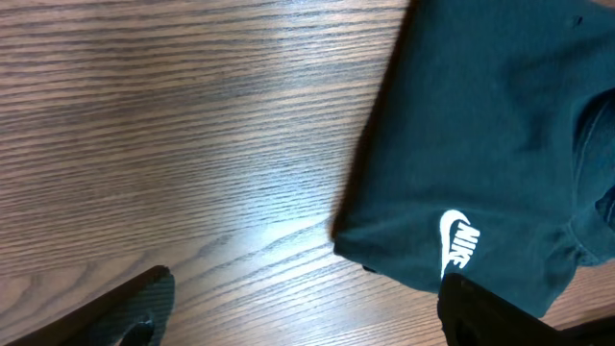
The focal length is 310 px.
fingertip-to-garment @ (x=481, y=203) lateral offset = Right: 11.4 centimeters.
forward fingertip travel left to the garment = 10.3 centimeters.
